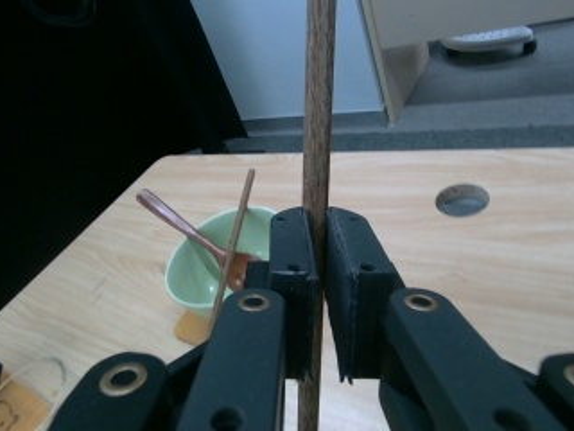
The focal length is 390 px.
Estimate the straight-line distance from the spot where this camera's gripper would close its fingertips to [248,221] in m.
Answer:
0.287

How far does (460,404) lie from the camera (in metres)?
0.049

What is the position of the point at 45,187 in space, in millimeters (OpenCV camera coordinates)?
(-887, -102, 1414)

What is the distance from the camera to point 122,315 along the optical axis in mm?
442

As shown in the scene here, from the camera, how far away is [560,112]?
1.336m

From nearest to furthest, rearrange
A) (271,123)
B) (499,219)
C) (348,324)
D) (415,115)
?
1. (348,324)
2. (499,219)
3. (415,115)
4. (271,123)

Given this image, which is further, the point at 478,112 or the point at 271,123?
the point at 271,123

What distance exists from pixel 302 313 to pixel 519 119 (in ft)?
5.182

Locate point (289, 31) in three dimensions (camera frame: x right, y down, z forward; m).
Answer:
(0.011, -0.735, 1.553)

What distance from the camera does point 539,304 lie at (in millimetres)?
288

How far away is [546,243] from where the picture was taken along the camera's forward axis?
322mm

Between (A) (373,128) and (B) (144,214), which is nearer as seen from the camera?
(B) (144,214)

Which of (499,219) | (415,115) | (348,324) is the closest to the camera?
(348,324)

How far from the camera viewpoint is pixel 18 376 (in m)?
0.427

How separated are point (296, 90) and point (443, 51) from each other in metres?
0.822

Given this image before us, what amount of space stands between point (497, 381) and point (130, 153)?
1796 mm

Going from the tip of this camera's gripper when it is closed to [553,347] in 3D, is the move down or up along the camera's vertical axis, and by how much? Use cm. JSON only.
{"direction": "down", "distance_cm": 8.2}

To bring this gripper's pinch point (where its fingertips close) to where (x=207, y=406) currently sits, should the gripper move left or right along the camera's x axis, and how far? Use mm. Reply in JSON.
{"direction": "left", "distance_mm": 17}

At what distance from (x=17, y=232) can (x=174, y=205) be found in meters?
1.105

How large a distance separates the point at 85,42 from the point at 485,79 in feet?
5.268

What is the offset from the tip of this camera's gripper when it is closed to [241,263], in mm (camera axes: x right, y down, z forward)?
(-51, 39, 260)

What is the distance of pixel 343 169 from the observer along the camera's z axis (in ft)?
1.648

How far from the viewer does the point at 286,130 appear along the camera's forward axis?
1.933 meters

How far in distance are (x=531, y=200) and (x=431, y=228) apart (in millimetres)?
93

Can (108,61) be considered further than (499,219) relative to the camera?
Yes

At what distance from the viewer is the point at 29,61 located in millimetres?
1303

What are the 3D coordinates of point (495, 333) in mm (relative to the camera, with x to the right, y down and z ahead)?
(152, 85, 283)
